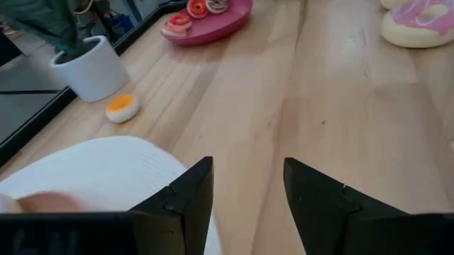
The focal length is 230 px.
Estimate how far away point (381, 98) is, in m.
0.23
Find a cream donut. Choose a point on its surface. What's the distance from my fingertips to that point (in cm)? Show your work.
Where the fingertips would meet: at (250, 170), depth ≈ 11.0 cm
Cream donut: at (122, 109), depth ≈ 31.8 cm
Ahead = object depth - fingertip depth = 31.8 - 11.0 = 20.8 cm
Right of the fingertips ≈ -15.8 cm
Down from the fingertips ≈ -4.8 cm
Total distance = √(ahead² + right² + down²) = √(20.8² + (-15.8)² + (-4.8)²) = 26.6 cm
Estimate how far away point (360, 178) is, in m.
0.18
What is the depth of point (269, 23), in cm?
42.2
